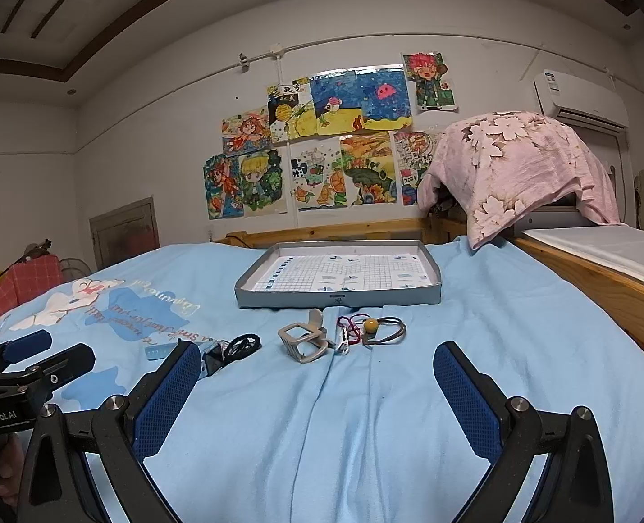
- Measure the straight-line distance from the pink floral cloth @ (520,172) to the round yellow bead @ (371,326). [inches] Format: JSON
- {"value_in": 19.7}
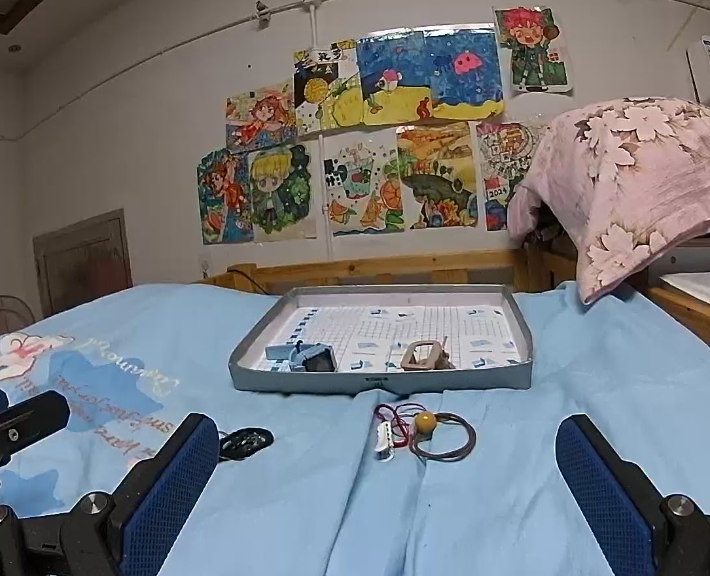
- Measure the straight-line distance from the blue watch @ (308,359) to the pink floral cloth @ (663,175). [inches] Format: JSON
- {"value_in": 22.8}
